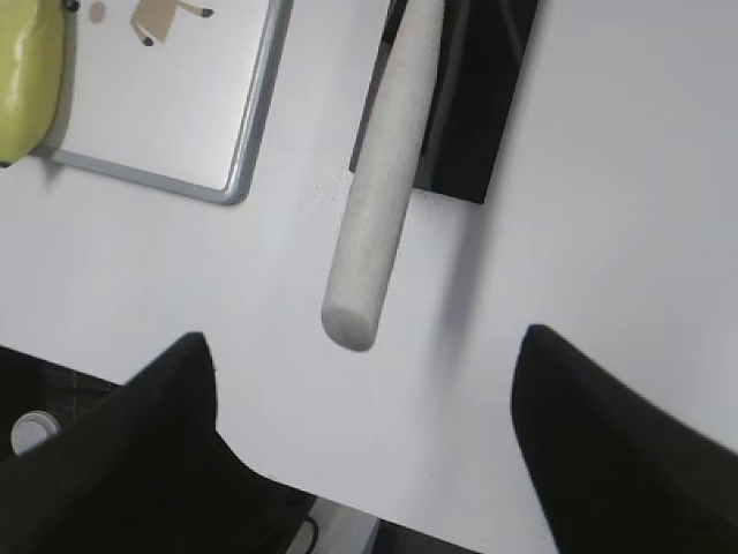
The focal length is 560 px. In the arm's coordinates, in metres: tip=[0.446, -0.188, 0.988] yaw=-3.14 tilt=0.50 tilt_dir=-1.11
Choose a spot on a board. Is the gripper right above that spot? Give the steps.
Board: at (248, 128)
Spot straight below the gripper: (442, 305)
Error right in the picture: about -0.110 m
Error up in the picture: about 0.102 m
Picture right, in the arm's axes = (cos(yaw), sin(yaw)) = (cos(-3.14), sin(-3.14)) = (-1.000, -0.002)
Picture up, in the arm's axes = (-sin(yaw), cos(yaw)) = (0.002, -1.000)
Move = error right * picture right + error up * picture up = -0.110 * (-1.000, -0.002) + 0.102 * (0.002, -1.000) = (0.110, -0.102) m
Target = tip + move = (0.446, -0.188) + (0.110, -0.102) = (0.556, -0.290) m
Distance to move = sqrt(0.110^2 + (-0.102)^2) = 0.150 m
Lined up (within 0.02 m)? 0.150 >= 0.02, so no
